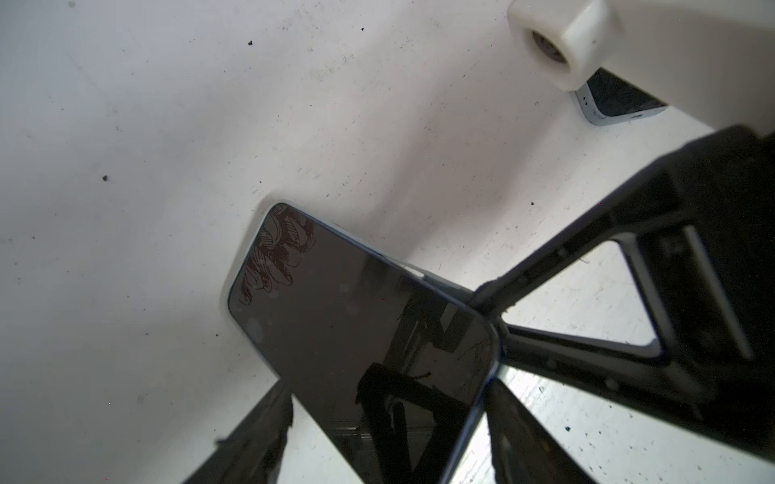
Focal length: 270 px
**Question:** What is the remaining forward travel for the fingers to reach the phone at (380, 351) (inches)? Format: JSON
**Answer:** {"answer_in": 0.6}

